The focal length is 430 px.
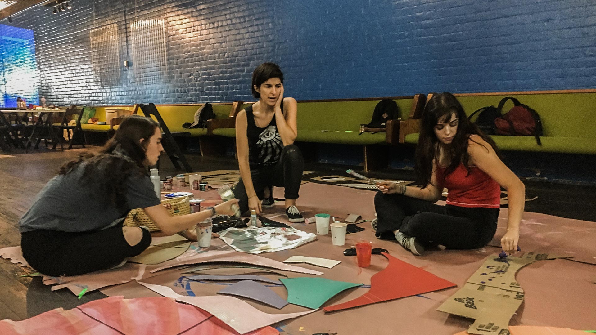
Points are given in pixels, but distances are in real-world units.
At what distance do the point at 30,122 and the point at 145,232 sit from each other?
11.6m

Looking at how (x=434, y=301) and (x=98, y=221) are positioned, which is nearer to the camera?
(x=434, y=301)

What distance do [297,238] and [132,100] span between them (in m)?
8.20

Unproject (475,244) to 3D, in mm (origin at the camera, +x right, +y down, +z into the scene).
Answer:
(885, 384, 2166)

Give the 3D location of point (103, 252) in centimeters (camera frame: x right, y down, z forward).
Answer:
(-87, 38, 193)

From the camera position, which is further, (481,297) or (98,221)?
(98,221)

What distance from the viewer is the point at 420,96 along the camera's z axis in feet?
16.3

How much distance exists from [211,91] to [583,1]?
560cm

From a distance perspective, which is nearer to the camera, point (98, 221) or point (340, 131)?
point (98, 221)

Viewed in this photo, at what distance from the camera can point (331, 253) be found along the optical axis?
2.21m

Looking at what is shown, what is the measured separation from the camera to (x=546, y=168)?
4.38m

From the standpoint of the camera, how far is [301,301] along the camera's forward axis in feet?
5.36

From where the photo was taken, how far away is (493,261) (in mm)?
2014

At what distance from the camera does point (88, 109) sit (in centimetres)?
1025

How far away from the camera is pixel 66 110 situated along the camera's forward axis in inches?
360

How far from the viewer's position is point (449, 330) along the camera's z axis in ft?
4.66

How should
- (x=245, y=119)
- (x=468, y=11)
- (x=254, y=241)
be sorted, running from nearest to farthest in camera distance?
1. (x=254, y=241)
2. (x=245, y=119)
3. (x=468, y=11)

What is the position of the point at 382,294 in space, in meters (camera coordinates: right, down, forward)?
(0.33, 0.49, 1.68)

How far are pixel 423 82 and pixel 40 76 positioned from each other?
1120 cm

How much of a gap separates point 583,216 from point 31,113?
1046 centimetres

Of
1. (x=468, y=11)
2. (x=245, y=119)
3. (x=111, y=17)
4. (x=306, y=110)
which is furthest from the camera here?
(x=111, y=17)

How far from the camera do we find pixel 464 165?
2064 mm

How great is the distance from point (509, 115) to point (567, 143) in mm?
658
